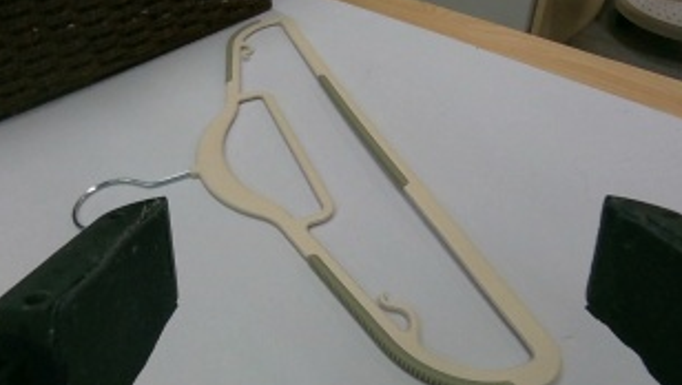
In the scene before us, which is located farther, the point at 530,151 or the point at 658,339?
the point at 530,151

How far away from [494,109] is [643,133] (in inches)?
4.01

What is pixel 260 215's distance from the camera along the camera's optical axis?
0.290 m

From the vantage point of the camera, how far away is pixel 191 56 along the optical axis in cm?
44.5

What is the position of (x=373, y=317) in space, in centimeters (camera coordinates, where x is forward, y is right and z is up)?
(23.7, 1.6, -6.1)

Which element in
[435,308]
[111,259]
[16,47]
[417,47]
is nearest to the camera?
[111,259]

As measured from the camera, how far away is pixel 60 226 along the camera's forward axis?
292mm

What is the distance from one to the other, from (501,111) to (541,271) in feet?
0.489

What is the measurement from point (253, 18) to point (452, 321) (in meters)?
0.386

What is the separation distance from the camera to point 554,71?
439 millimetres

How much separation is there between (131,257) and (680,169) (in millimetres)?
343

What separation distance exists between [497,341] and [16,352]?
0.208 m

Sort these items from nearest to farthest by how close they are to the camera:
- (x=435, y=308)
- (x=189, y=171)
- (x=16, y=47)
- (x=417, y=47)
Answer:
(x=435, y=308) → (x=189, y=171) → (x=16, y=47) → (x=417, y=47)

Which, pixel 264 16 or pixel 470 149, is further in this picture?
pixel 264 16

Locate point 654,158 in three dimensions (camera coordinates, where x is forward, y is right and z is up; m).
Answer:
(0.317, 0.207, 0.023)

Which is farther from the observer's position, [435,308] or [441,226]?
[441,226]

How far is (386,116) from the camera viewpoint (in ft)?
1.194

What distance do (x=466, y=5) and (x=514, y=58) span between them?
1.179 m

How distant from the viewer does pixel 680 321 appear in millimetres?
76

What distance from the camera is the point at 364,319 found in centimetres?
23.7

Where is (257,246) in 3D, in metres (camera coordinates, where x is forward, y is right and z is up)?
(0.276, -0.048, -0.031)

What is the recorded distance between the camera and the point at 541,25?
56.08 inches

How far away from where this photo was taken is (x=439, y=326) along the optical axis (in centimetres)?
23.4
